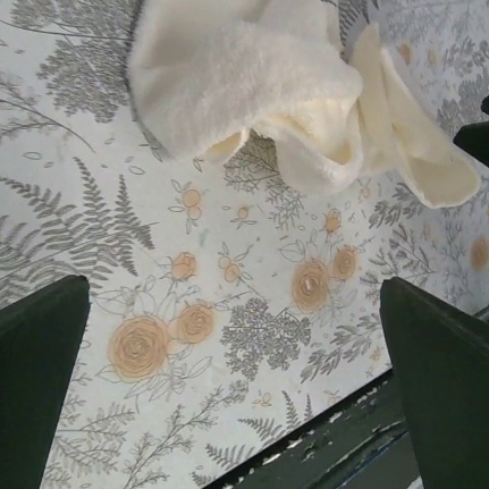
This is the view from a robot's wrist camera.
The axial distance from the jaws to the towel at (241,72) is 14.2 cm.
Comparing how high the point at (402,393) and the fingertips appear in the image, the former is lower.
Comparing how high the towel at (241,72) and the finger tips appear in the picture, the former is higher.
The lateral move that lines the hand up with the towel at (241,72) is 0.2 cm to the right.
